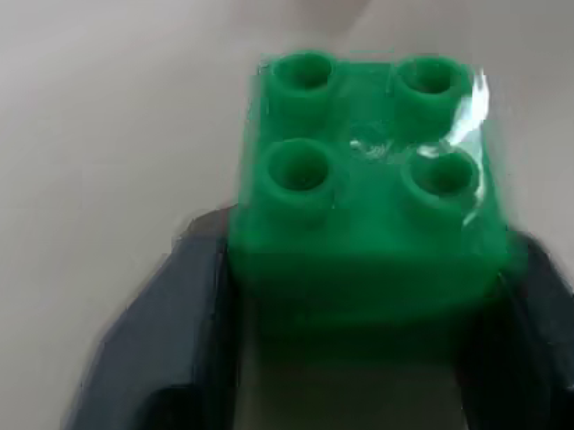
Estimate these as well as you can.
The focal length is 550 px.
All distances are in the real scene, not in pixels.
the spot at (417,127) distance from the spot at (355,41) - 3 inches
closer: the spot at (389,226) or the spot at (355,41) - The spot at (389,226)
depth reading for the spot at (413,216) - 3 inches
the spot at (417,127) depth (from camera) - 3 inches
